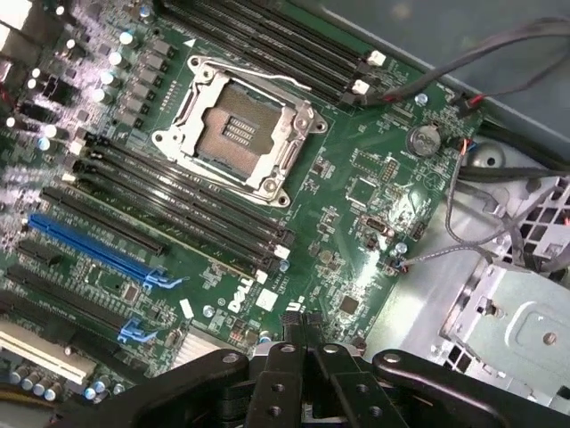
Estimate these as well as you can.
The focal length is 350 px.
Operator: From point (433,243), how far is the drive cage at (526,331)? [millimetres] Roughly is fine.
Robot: 92 mm
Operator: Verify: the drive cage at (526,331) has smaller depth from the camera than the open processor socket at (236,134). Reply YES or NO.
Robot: YES
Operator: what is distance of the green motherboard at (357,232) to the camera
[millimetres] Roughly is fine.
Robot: 241 mm
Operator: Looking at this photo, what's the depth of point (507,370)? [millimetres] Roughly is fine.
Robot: 166 mm
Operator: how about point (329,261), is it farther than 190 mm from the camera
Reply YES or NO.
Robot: YES
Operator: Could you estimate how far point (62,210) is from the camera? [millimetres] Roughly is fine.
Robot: 243 mm
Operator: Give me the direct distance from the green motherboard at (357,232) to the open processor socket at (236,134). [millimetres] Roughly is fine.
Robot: 106 mm
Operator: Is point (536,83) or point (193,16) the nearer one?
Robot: Point (536,83)
